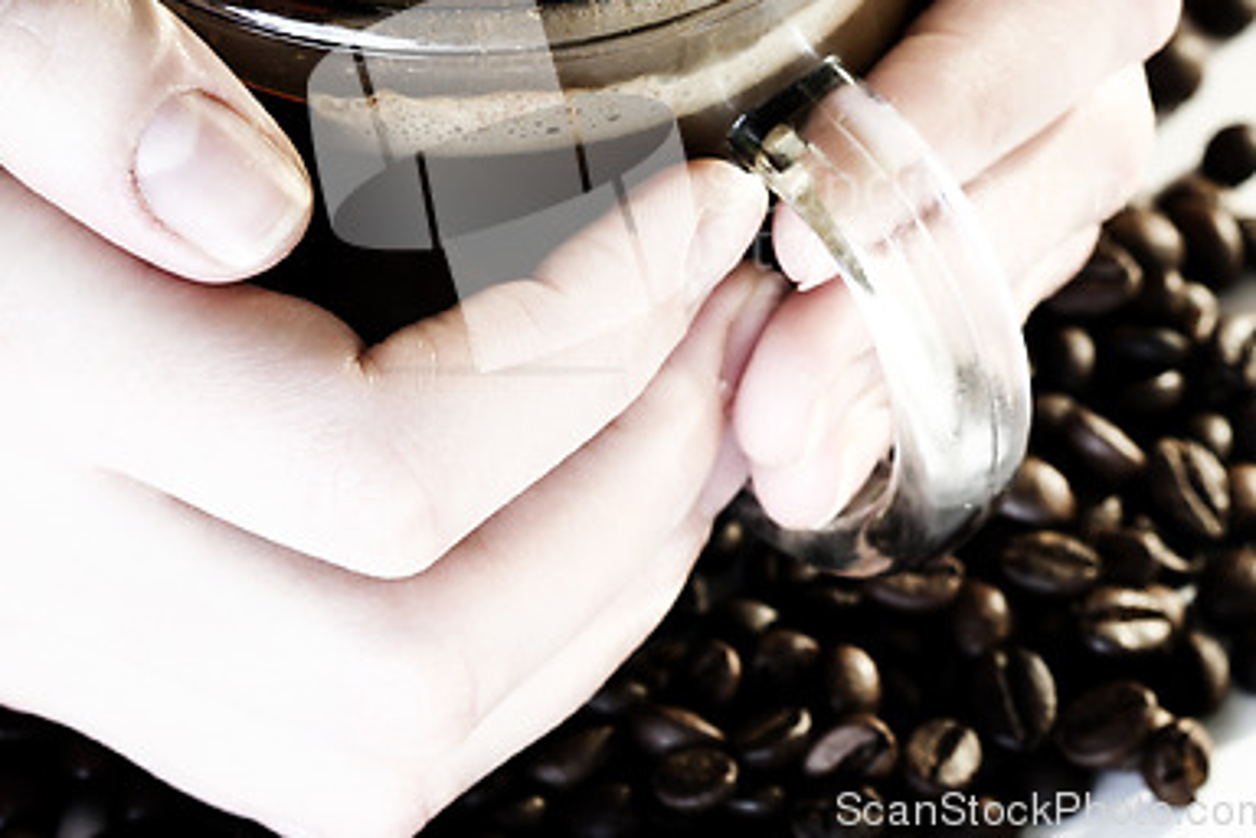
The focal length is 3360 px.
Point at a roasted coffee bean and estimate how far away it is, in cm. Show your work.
Pixel: (1015, 698)
Endpoints: (1002, 646), (1028, 747)
Span in pixels = sqrt((1028 - 1002)^2 + (747 - 646)^2) = 104 px
Actual span ≈ 1.1 cm
Depth = focal length * actual span / span in pixels = 3360 * 1.1 / 104 = 35.5 cm
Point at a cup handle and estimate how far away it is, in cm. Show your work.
Pixel: (907, 315)
Endpoints: (835, 60), (953, 545)
Span in pixels = sqrt((953 - 835)^2 + (545 - 60)^2) = 499 px
Actual span ≈ 4.3 cm
Depth = focal length * actual span / span in pixels = 3360 * 4.3 / 499 = 29.0 cm
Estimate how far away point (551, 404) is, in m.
0.299
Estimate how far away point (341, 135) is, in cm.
28.1
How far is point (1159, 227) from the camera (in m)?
0.395
